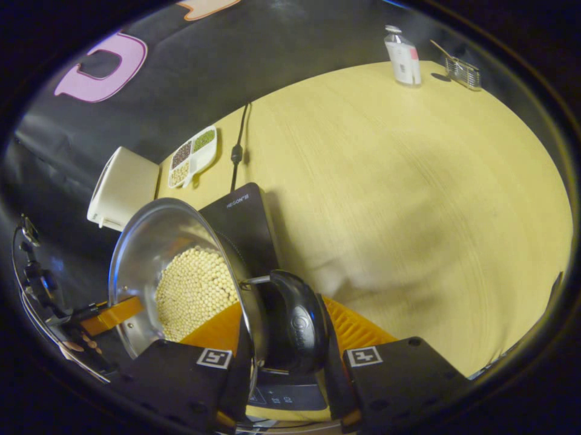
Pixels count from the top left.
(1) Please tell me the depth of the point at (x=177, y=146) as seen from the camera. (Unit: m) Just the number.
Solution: 0.464
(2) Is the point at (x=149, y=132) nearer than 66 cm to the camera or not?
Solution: yep
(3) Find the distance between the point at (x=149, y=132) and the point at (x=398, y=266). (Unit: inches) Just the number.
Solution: 23.9
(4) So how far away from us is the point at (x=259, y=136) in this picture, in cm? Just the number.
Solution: 35.0
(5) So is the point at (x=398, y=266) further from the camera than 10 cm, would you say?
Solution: yep
